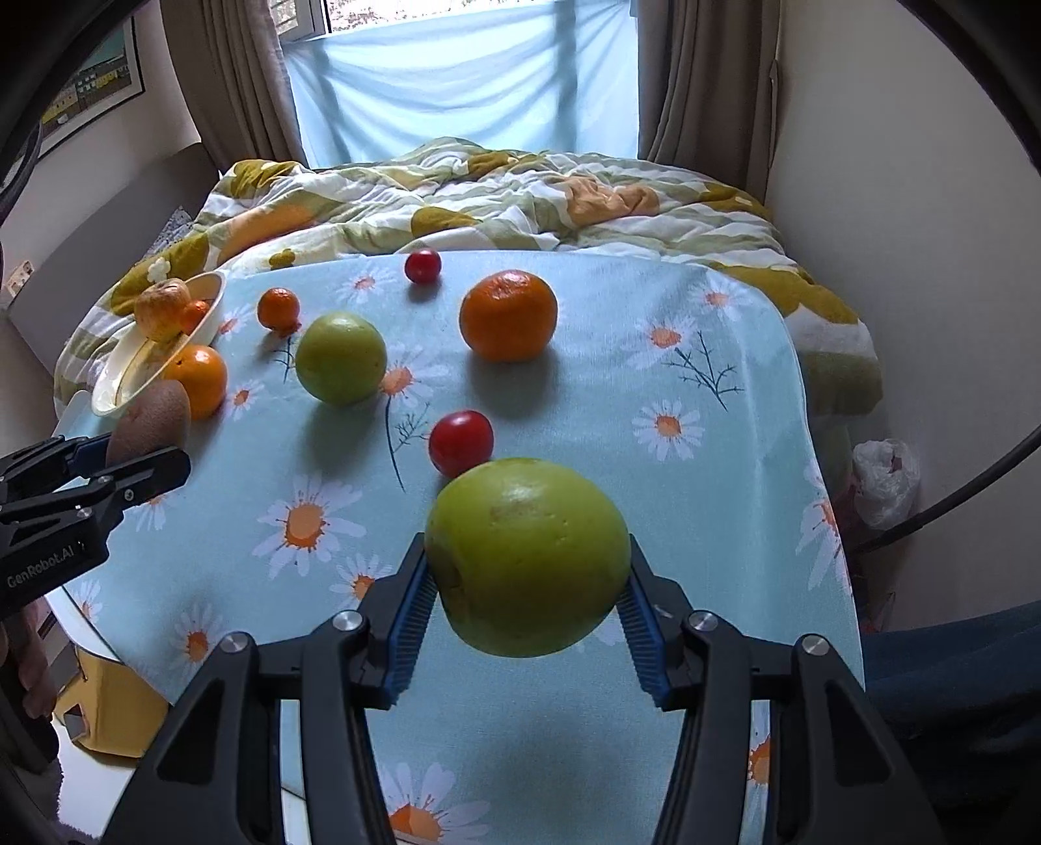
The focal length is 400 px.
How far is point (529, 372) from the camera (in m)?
0.236
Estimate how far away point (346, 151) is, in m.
1.202
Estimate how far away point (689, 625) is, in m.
0.071
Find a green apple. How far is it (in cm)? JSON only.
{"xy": [526, 541], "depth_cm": 8.1}
